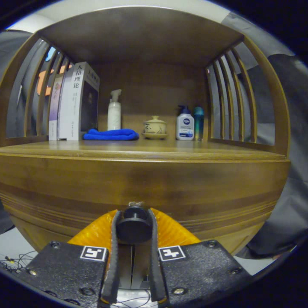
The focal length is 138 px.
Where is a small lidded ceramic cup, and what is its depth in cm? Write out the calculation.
Position in the image: (154, 127)
Opposite edges: (143, 127), (166, 127)
Span in pixels = 166 - 143 = 23 px
True span ≈ 6.9 cm
Distance from the camera = focal length * true span / span in pixels = 138 * 6.9 / 23 = 41.4 cm
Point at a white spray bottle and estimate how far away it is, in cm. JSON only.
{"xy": [114, 111], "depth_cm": 42.0}
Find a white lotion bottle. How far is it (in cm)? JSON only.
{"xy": [184, 124], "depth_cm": 43.5}
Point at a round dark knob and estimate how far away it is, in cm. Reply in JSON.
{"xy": [133, 223], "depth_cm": 10.2}
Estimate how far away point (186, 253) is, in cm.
5.5
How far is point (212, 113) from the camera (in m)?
0.422
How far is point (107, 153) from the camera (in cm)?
14.2
